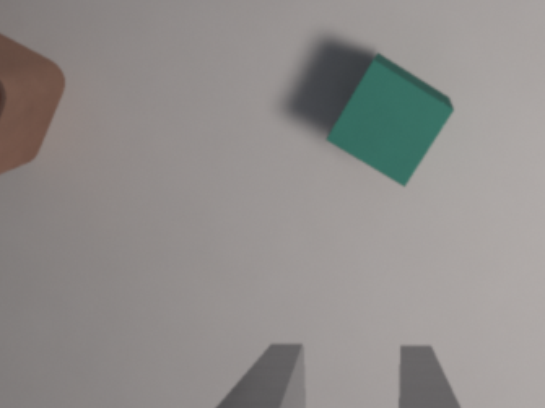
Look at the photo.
The block seen at column 391, row 121 and the point at column 7, row 304 are 0.319 m apart.
Of the block seen at column 391, row 121 and the point at column 0, row 397, the one in front from the camera's view is the block seen at column 391, row 121.
The distance separating the point at column 0, row 397 and the point at column 205, row 54 is roughly 0.308 m.
The range from the camera to the point at column 329, row 277 is 0.486 m.
Of the point at column 205, row 54 and the point at column 7, row 304, the one with the larger depth is the point at column 7, row 304.
The distance between the lens and the point at column 192, row 116 is 0.472 m.
